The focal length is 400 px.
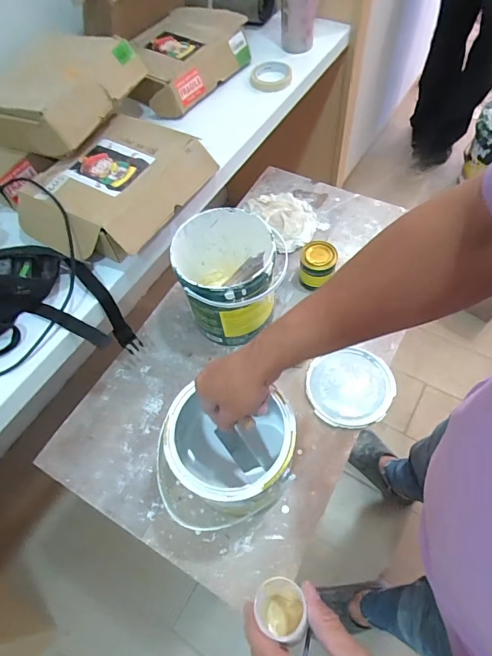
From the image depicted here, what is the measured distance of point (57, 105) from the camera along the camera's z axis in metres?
0.681

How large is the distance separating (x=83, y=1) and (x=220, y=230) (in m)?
0.587

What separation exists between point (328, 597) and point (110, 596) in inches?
23.86

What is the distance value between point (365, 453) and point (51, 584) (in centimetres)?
96.8

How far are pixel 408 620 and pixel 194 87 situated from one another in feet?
3.651

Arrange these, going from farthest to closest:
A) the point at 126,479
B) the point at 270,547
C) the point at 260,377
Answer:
the point at 126,479 → the point at 270,547 → the point at 260,377

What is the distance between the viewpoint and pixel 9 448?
1462mm

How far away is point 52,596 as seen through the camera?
3.658 ft

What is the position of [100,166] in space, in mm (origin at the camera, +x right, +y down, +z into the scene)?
(-259, -288, 717)

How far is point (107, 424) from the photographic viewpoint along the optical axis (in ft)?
2.378

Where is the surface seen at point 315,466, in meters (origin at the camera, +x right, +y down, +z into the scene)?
(0.117, 0.231, 0.672)

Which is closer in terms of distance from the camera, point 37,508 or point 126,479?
point 126,479

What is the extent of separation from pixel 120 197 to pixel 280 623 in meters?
0.618

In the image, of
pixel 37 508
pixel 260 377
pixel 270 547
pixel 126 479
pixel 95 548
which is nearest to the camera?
pixel 260 377

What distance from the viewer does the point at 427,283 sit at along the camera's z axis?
0.341 metres

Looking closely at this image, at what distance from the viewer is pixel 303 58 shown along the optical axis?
1027 millimetres

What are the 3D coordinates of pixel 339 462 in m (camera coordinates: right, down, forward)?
(0.156, 0.226, 0.671)

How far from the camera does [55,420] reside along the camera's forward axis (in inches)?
60.82

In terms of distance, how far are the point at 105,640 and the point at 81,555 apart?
0.227 metres

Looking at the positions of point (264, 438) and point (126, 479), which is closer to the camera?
point (264, 438)

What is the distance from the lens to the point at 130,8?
878 mm

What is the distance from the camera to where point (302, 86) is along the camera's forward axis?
1045 millimetres

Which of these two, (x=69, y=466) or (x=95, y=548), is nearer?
(x=69, y=466)
